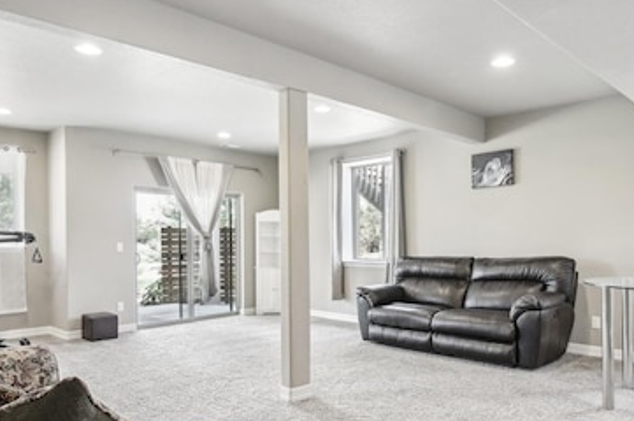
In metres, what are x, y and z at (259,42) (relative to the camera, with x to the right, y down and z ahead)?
(-0.38, -1.11, 3.62)

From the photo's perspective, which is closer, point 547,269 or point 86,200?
point 547,269

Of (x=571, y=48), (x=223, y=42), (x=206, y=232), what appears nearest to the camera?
(x=571, y=48)

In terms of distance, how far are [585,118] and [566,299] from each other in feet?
5.97

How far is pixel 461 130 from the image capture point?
560cm

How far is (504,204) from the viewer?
576cm

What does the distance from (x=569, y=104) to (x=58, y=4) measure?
461cm

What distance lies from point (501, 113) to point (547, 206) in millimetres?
1139

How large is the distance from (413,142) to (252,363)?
3.48 metres

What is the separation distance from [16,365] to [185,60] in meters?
1.91

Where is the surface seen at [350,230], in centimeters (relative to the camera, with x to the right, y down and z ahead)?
(50, 31, 751)

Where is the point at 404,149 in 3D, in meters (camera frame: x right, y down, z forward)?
(1.15, -0.76, 6.76)

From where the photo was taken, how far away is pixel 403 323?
5.24 meters

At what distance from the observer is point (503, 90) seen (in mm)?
4840

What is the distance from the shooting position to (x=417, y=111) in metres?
5.01

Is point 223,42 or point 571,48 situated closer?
point 571,48

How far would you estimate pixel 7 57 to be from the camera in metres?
4.07

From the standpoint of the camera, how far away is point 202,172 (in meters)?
7.66

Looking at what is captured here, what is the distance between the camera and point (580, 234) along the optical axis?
16.9ft

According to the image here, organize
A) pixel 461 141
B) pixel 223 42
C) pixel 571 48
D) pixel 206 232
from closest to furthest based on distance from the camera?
pixel 571 48 → pixel 223 42 → pixel 461 141 → pixel 206 232

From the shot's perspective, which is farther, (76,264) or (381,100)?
(76,264)

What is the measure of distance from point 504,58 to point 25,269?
5.89 m

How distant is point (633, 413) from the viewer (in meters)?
3.24
